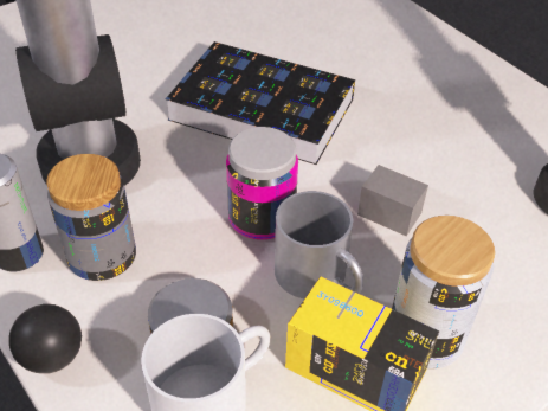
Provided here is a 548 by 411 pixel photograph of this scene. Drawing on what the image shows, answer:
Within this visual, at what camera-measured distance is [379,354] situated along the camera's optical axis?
646 millimetres

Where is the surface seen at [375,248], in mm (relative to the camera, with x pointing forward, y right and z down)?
(838, 118, 50)

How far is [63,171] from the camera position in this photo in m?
0.735

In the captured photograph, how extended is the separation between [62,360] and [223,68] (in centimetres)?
48.4

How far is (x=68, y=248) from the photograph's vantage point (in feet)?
2.506

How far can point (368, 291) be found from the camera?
79.4 cm

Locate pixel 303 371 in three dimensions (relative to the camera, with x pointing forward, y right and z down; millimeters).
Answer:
(711, 29, 163)

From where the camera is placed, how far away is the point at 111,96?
31.71 inches

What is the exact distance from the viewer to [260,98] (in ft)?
3.172

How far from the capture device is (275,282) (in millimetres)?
801

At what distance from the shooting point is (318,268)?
747mm

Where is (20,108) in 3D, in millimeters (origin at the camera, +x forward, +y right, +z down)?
(999, -342, -131)

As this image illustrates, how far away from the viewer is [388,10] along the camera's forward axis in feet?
3.915
